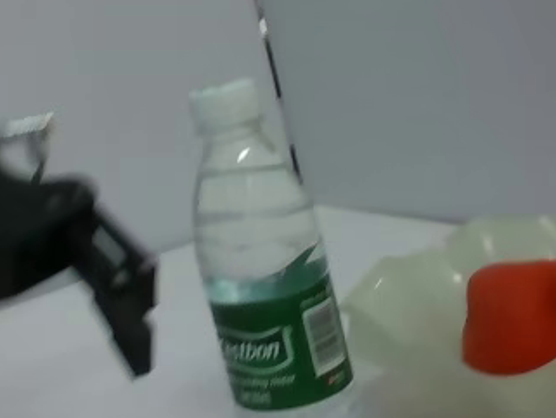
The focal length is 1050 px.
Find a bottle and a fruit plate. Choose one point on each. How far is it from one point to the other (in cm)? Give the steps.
Bottle: at (271, 297), depth ≈ 46.4 cm
Fruit plate: at (411, 297), depth ≈ 55.1 cm
Difference in the image plane ≈ 7.9 cm
Depth difference = 55.1 - 46.4 = 8.7 cm
Distance = √(difference in the image plane² + depth difference²) = √(7.9² + 8.7²) = 11.8 cm
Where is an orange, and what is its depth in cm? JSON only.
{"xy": [549, 316], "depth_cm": 45.9}
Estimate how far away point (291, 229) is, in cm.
47.0
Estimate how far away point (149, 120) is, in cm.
95.1
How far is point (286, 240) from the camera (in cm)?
46.8
